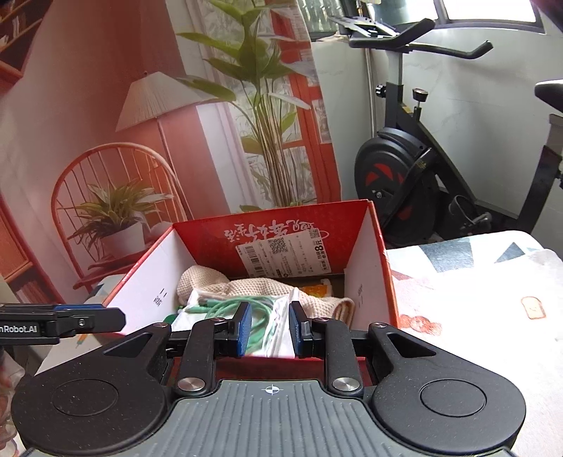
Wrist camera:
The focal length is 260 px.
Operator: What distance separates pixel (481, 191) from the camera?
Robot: It's roughly 79.2 centimetres from the lens.
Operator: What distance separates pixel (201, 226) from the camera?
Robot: It's roughly 39.6 centimetres from the lens.
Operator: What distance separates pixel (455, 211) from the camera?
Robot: It's roughly 51.7 centimetres from the lens.
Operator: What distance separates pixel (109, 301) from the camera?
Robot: It's roughly 27.1 centimetres from the lens.
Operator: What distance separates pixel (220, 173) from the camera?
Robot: It's roughly 72.7 centimetres from the lens.
